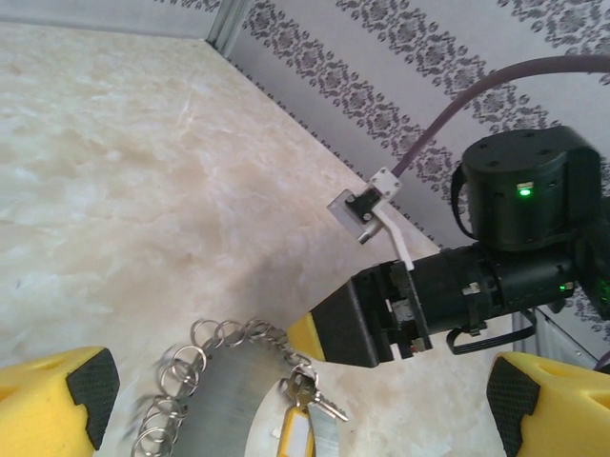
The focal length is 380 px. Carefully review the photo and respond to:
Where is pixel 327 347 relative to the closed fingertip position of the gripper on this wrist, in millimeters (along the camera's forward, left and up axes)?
(162, -19, -45)

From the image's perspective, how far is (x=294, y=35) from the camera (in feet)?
2.27

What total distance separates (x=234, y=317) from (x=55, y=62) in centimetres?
34.6

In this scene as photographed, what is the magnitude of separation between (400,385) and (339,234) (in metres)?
0.19

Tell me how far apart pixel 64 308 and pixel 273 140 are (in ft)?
1.25

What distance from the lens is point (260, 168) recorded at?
0.48 meters

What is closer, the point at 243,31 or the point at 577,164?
the point at 577,164

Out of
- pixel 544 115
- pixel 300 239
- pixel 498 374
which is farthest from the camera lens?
pixel 544 115

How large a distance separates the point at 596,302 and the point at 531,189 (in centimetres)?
9.0

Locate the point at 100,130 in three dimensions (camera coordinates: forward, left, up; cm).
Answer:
(36.9, 19.7, 10.0)

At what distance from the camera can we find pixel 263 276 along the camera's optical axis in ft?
1.17

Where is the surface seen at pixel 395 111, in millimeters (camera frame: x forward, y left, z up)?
(655, -169, 210)

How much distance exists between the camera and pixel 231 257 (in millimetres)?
349

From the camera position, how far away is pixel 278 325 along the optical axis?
0.33 meters

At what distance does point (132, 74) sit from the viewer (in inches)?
18.49

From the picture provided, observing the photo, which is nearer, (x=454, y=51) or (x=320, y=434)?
(x=320, y=434)

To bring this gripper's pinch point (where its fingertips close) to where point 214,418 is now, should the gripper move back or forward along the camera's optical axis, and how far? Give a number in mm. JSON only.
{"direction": "forward", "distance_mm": 150}

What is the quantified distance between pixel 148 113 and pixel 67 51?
0.12m

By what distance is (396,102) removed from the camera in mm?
649

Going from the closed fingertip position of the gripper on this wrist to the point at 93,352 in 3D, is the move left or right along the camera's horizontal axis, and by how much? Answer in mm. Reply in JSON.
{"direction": "left", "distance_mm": 49}

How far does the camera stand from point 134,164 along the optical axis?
364 mm

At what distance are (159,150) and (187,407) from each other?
0.27 meters

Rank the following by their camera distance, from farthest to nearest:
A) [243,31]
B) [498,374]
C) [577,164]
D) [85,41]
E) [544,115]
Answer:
[243,31], [544,115], [85,41], [577,164], [498,374]

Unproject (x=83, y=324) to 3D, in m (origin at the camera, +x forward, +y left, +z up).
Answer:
(0.239, 0.139, -0.060)

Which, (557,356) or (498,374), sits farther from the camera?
(557,356)

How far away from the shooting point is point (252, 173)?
46.3cm

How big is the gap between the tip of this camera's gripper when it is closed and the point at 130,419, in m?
0.18
